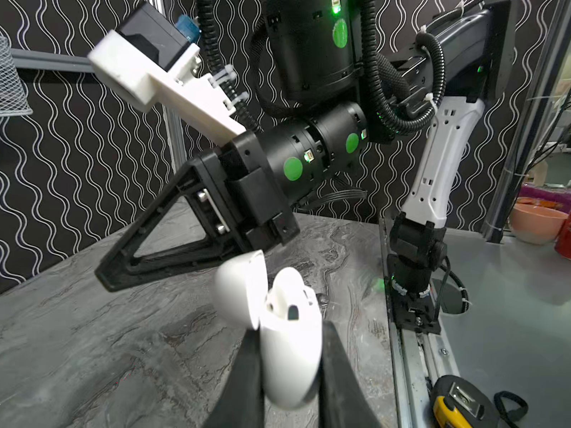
[request] Where along the depth axis is the open charging case at (292, 360), counting from the camera? Answer in meters. Roughly is fine.
[reply] 0.07
[request] What's the range from the camera to point (125, 38)? Answer in meters. Roughly is fine.
[reply] 0.12
[request] Tell me how far into the scene point (125, 349) sits, measured from the camera. Answer in meters. Roughly is fine.
[reply] 0.39
[request] From this vantage point, how far off is point (254, 137)? Answer in meters. Roughly is fine.
[reply] 0.13
[request] What's the z-distance of point (201, 215) from the camera? Answer in meters. Roughly is fine.
[reply] 0.14
[request] Camera distance of point (45, 219)? Answer in meters. Roughly is fine.
[reply] 0.57
